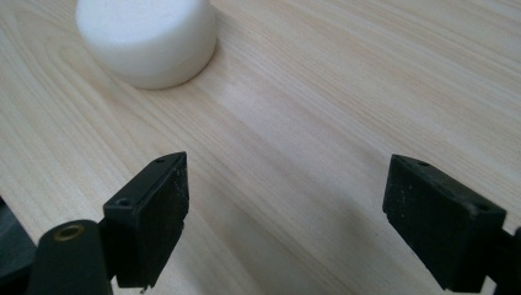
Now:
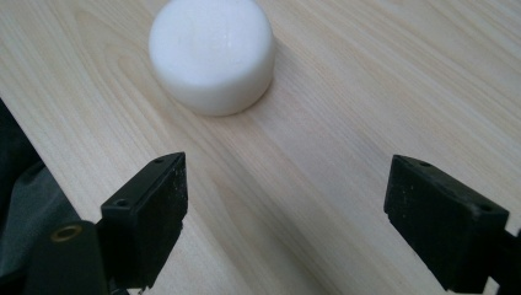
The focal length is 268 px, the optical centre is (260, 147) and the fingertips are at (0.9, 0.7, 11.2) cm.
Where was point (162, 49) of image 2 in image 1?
[88, 14]
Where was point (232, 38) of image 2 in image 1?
out of view
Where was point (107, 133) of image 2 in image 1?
[46, 121]
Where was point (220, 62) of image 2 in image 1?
[148, 18]
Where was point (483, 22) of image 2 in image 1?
out of view
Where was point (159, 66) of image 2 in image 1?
[85, 32]
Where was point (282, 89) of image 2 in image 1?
[229, 56]
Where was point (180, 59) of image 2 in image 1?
[105, 21]
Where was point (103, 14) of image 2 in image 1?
[45, 11]
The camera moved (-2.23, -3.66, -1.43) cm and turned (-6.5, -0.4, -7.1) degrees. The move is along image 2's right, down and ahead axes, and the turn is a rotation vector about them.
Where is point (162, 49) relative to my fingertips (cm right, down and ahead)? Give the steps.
Match in image 1: (88, 14)
Lens distortion: small
Without the rotation = (88, 14) rotated by (6.5, 0.4, 7.1) degrees = (99, -48)
Disparity in y = -48 − 49 = -97 px
Pixels from centre = -48 − 147 = -195 px
Depth = (focal length × move down − pixels from centre × move ahead) / disparity = (268 × (-3.66) − (-195) × (-1.43)) / (-97) = (-980.88 − 278.85) / (-97) = -1259.73 / (-97) = 13.0 cm
Right of the camera = (x − centre x) × depth / focal length = (162 − 260) × 13.0 / 268 = -4.8 cm
Down from the camera = (y − centre y) × depth / focal length = (49 − 147) × 13.0 / 268 = -4.8 cm
Offset = (right, down, depth) − fingertips = (-4.8, -4.8, 13.0) − (0.9, 0.7, 11.2) = (-5.7, -5.5, 1.8) cm
Between the fingers? no
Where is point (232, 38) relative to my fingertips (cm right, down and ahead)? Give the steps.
Match in image 1: out of view, so can't triangulate
Depth by eye ≈ 13.0 cm
Right of the camera = (x − centre x) × depth / focal length = (232 − 260) × 13.0 / 268 = -1.4 cm
Down from the camera = (y − centre y) × depth / focal length = (38 − 147) × 13.0 / 268 = -5.3 cm
Offset = (right, down, depth) − fingertips = (-1.4, -5.3, 13.0) − (0.9, 0.7, 11.2) = (-2.3, -6.0, 1.8) cm
Between the fingers? no
